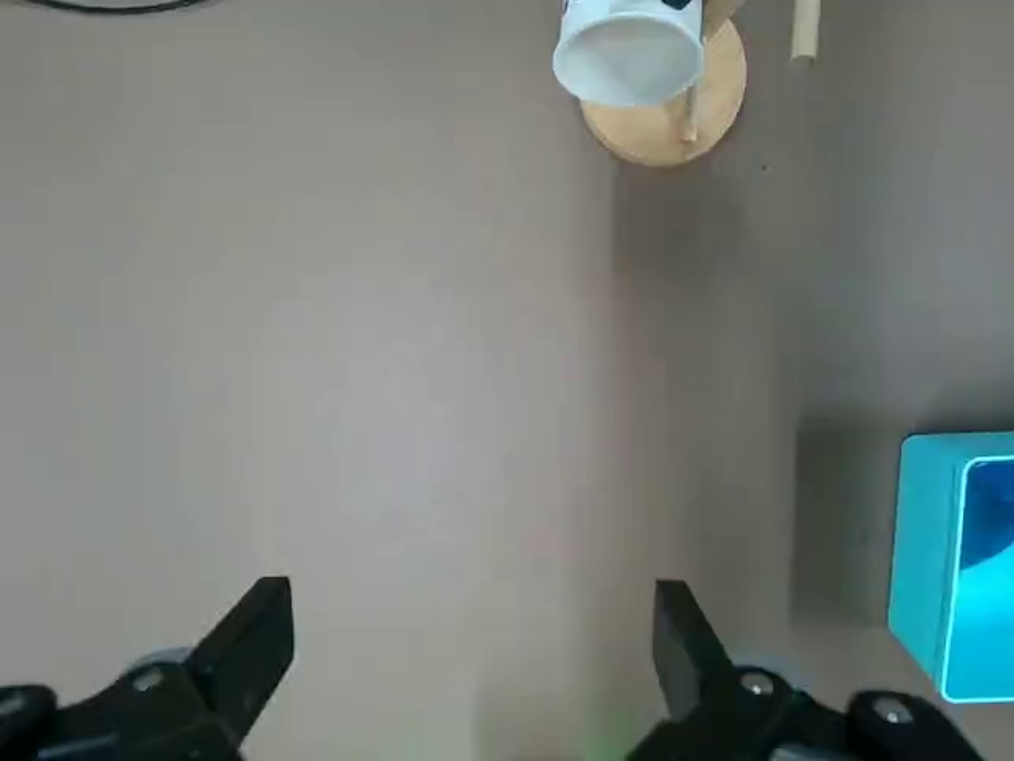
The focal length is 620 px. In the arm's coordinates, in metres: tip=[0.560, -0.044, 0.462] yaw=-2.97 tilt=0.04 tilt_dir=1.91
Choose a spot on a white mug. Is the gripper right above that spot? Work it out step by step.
White mug: at (625, 51)
Going straight down, the gripper lands at: (505, 362)
Error right in the picture ≈ 0.075 m
Error up in the picture ≈ 0.212 m
Picture right, in the arm's axes = (cos(yaw), sin(yaw)) = (cos(-2.97), sin(-2.97)) = (-0.985, -0.171)
Picture up, in the arm's axes = (-sin(yaw), cos(yaw)) = (0.171, -0.985)
Move = error right × picture right + error up × picture up = 0.075 × (-0.985, -0.171) + 0.212 × (0.171, -0.985) = (-0.038, -0.222) m
Goal = tip + move = (0.560, -0.044) + (-0.038, -0.222) = (0.522, -0.266) m
Distance to move = √((-0.038)² + (-0.222)²) = 0.225 m
Lined up (within 0.02 m)? 0.225 ≥ 0.02, so no
